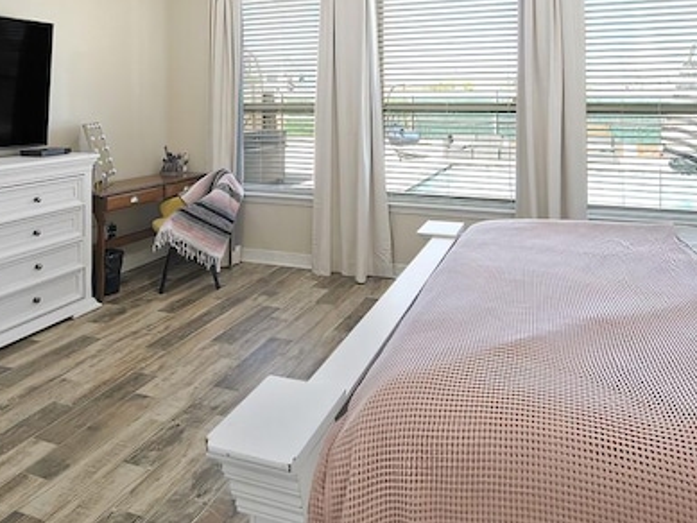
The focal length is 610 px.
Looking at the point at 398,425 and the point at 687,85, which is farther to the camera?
the point at 687,85

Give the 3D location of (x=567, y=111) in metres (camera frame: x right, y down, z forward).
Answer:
(1.37, -0.94, 3.83)

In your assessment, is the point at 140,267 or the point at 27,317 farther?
the point at 140,267

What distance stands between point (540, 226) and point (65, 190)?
8.78 feet

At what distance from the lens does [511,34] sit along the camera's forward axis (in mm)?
4089

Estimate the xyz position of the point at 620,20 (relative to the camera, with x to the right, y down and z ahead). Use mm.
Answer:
(1716, -1521, 3817)

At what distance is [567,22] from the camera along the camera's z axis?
3764 millimetres

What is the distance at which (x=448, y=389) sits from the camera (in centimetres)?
107

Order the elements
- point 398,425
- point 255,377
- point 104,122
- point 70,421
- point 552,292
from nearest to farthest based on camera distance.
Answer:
point 398,425 → point 552,292 → point 70,421 → point 255,377 → point 104,122

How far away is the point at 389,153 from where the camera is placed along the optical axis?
14.9 ft

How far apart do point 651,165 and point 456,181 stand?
126cm

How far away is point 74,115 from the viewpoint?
13.7 ft

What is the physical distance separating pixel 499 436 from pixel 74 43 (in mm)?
4148

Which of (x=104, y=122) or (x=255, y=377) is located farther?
(x=104, y=122)

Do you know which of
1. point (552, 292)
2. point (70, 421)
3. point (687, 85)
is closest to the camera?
point (552, 292)

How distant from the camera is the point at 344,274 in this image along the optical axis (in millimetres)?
4677

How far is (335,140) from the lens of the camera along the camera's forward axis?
453 cm

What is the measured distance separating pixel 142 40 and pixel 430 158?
244cm

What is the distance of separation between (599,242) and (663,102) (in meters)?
2.12

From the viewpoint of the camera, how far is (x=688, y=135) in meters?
3.80

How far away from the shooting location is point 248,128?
4.98 meters

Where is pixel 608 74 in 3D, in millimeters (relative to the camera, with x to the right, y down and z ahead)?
(1667, -1204, 3901)

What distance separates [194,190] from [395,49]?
177 centimetres
